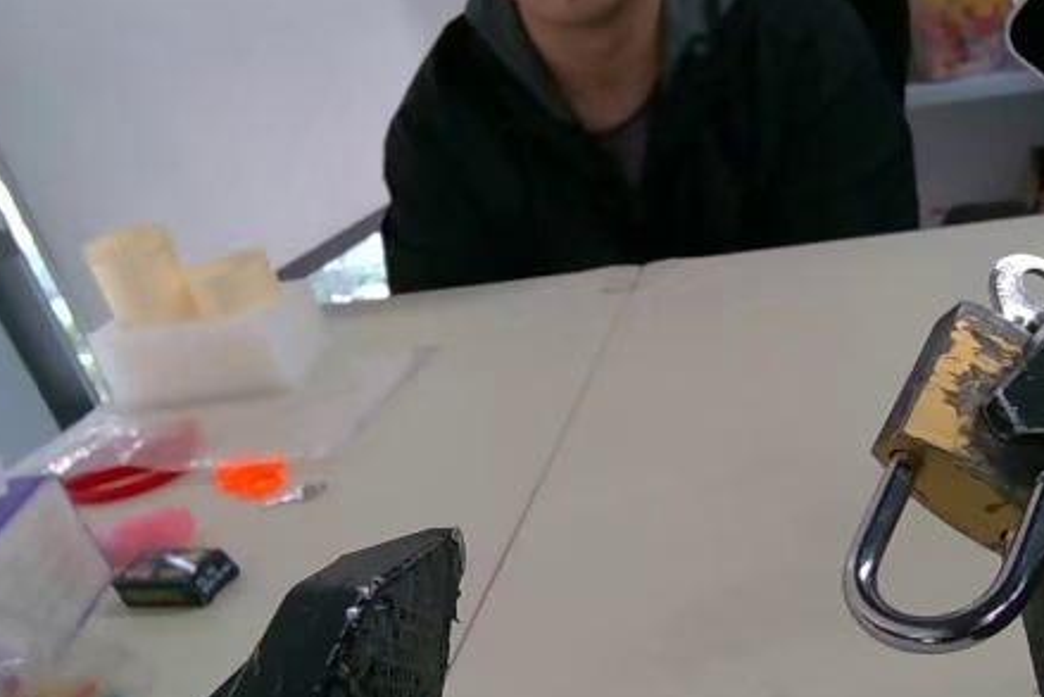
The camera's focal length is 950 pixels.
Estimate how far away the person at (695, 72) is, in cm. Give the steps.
Physical size ≈ 43.7 cm
Edge pixels: (395, 109), (886, 49)
Apparent size = √((886 − 395)² + (109 − 49)²) = 495 px
Distance = focal length × physical size / apparent size = 950 × 43.7 / 495 = 83.9 cm
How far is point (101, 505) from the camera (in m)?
0.497
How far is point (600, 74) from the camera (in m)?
0.788
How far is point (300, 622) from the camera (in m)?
0.073
